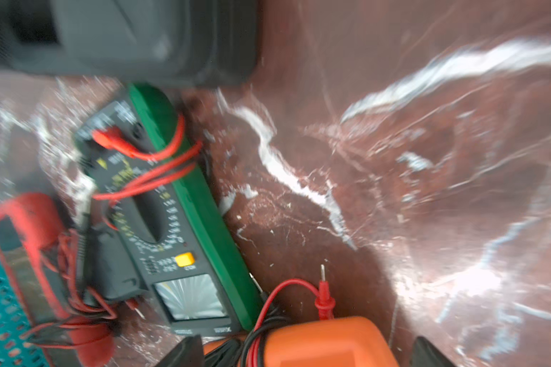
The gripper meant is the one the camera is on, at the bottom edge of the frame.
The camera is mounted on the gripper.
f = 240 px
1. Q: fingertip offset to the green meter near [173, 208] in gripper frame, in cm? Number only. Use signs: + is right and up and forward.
[-8.4, 2.0, 7.7]
